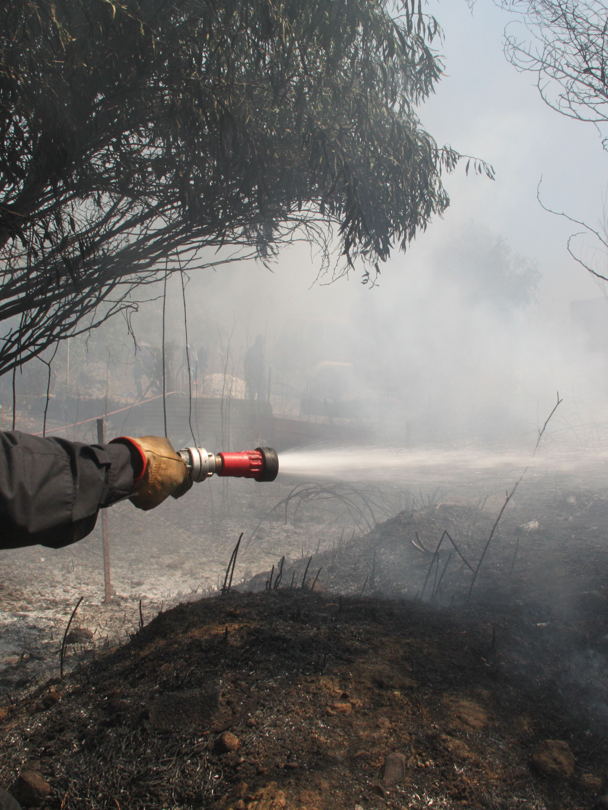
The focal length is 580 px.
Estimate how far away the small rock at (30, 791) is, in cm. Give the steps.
Opposite edges: (18, 775), (41, 804)
Physical size ≈ 11.0 cm
Apparent size = √((41 − 18)² + (804 − 775)²) = 37 px
Depth = focal length × physical size / apparent size = 580 × 11.0 / 37 = 172.4 cm
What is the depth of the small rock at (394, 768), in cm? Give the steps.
Opposite edges: (394, 752), (394, 784)
Physical size ≈ 9.9 cm
Apparent size = 784 − 752 = 32 px
Depth = focal length × physical size / apparent size = 580 × 9.9 / 32 = 179.4 cm
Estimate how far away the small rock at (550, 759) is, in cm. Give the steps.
Opposite edges: (531, 759), (574, 759)
Physical size ≈ 13.9 cm
Apparent size = 574 − 531 = 43 px
Depth = focal length × physical size / apparent size = 580 × 13.9 / 43 = 187.5 cm
